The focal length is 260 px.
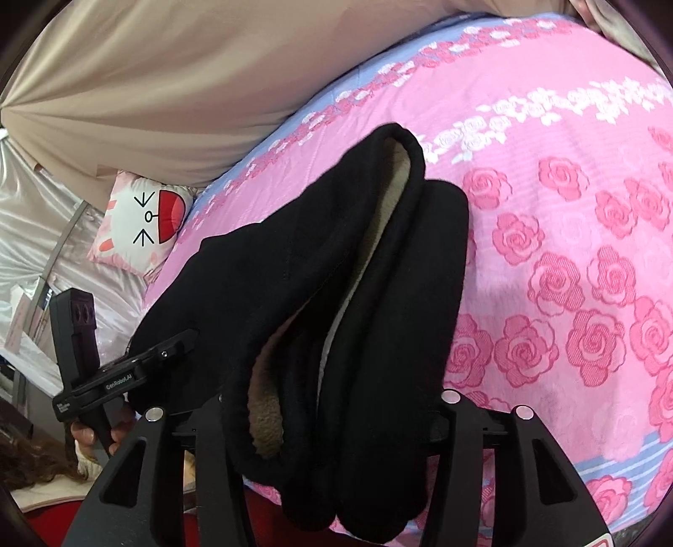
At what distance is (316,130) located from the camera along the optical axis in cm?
37.8

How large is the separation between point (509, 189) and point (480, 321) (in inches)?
3.48

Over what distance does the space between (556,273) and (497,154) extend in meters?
0.10

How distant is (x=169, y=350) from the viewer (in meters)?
0.19

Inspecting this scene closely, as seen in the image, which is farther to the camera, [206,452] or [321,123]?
[321,123]

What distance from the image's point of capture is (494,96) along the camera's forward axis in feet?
0.55

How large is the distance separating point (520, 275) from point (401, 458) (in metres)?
0.10

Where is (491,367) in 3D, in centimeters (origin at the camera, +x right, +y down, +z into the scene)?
(7.1, 3.9, 10.0)

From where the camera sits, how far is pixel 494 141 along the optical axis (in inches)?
5.90

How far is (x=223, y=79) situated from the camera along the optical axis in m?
0.36

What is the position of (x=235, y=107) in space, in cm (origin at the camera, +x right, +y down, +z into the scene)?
(-23.9, -40.3, 45.6)

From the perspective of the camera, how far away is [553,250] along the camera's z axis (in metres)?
0.10

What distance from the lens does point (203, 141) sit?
0.56 meters

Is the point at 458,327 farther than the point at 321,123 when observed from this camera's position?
No

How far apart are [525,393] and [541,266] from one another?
63 mm

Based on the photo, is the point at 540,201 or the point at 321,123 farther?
the point at 321,123

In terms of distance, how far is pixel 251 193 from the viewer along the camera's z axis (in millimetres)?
416
